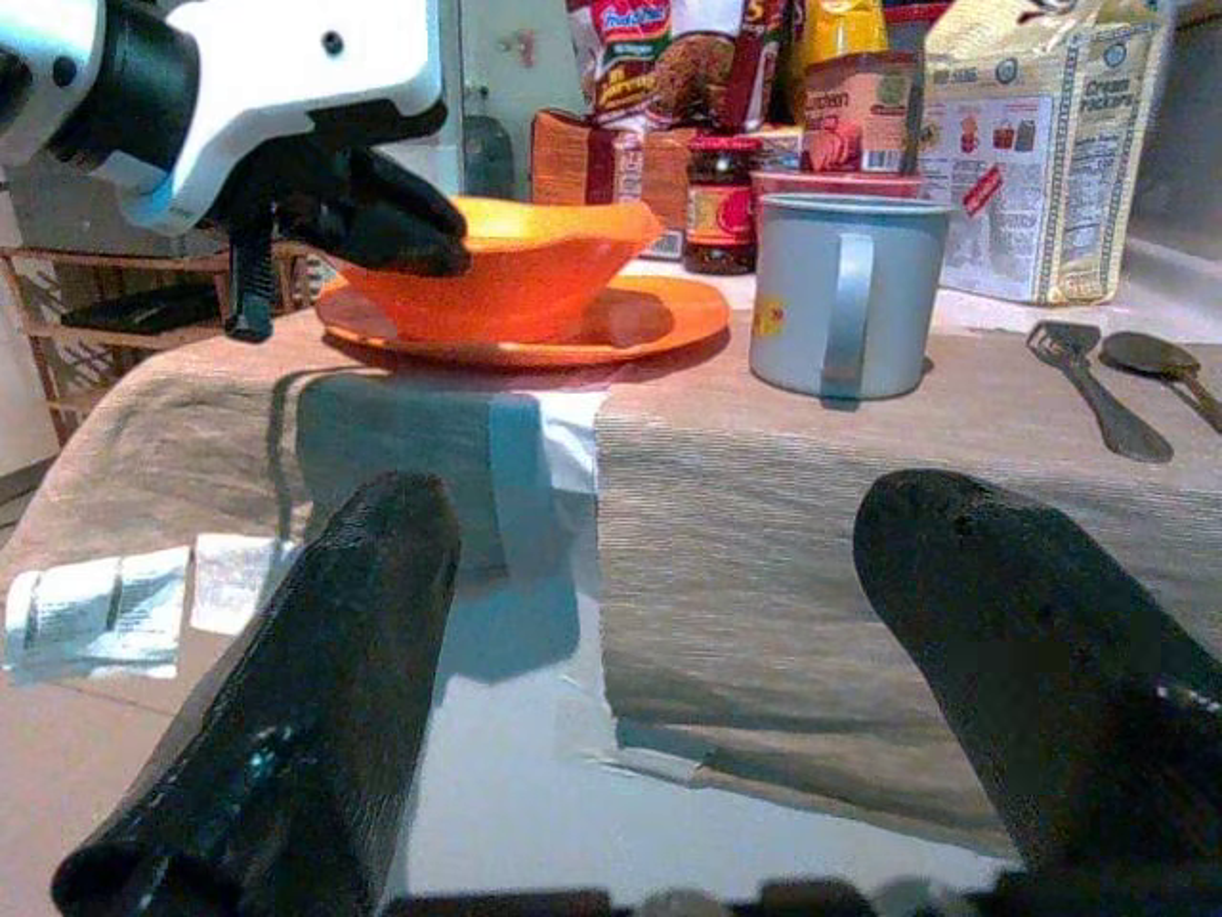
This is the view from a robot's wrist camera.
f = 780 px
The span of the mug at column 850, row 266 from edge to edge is three inches.
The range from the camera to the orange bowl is twelve inches.
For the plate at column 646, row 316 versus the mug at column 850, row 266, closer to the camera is the mug.
